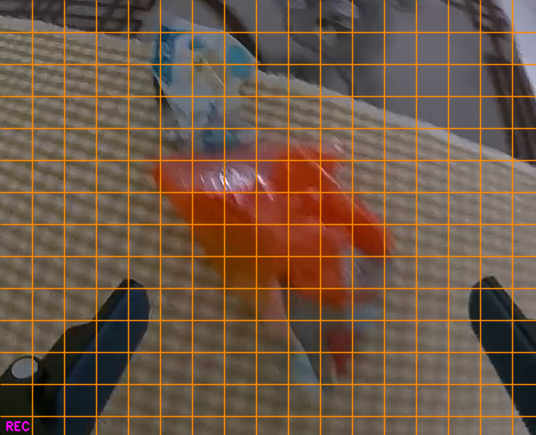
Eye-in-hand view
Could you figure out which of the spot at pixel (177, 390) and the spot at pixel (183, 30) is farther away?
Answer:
spot at pixel (183, 30)
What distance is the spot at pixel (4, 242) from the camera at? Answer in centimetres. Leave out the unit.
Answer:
18.9
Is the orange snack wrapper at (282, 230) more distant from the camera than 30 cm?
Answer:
no
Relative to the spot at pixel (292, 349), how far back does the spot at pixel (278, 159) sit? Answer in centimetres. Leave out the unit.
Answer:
3.7
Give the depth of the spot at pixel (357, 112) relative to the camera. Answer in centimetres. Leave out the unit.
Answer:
25.6
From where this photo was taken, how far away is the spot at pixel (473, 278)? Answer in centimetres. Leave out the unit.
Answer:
21.8
